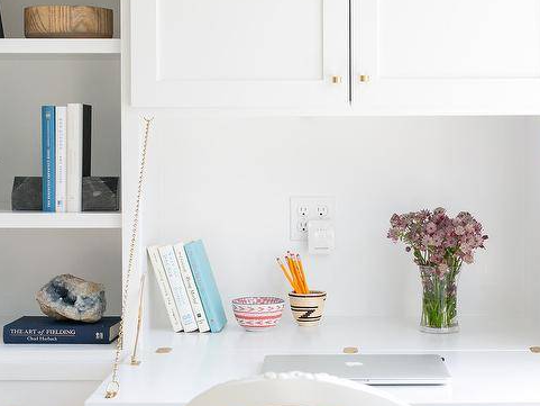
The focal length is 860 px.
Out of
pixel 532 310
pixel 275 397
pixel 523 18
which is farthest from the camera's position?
pixel 532 310

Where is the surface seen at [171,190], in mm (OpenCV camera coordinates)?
(-260, -32, 2264)

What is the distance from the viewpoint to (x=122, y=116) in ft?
6.25

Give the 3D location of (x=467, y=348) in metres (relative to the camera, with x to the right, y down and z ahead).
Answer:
(0.45, 0.33, 1.92)

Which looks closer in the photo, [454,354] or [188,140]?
[454,354]

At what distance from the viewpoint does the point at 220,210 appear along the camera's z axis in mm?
2261

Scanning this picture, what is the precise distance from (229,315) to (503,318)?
72cm

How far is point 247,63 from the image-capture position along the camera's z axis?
187cm

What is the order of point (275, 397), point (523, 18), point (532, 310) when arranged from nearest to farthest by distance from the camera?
point (275, 397), point (523, 18), point (532, 310)

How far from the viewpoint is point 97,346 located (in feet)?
6.41

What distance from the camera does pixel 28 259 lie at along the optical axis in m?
2.27

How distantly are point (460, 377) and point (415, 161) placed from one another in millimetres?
733

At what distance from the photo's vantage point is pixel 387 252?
226cm

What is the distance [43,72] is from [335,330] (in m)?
1.01

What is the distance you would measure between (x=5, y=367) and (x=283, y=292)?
743 millimetres

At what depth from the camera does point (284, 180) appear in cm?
226

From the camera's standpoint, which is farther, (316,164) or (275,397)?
(316,164)

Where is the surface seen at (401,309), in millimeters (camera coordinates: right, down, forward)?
(349, 284, 2267)

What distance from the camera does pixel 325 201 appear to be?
225cm

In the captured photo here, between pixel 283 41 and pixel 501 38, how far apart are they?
47cm

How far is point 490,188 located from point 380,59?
581 mm

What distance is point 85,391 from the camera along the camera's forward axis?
1874mm
